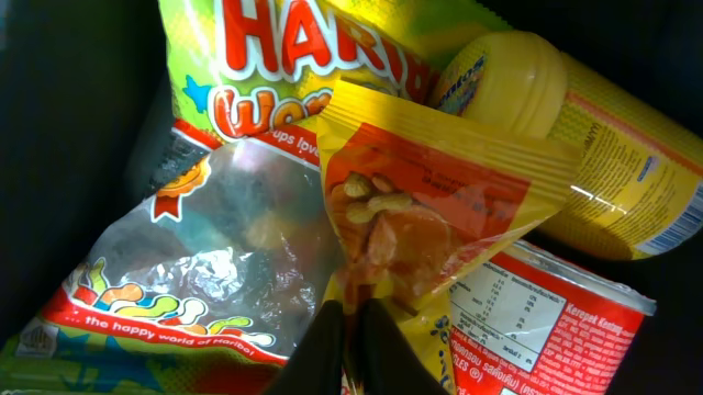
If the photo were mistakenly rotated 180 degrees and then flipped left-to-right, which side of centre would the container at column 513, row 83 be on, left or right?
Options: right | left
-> right
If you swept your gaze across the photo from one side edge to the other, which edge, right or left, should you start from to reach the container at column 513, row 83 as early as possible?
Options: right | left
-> right
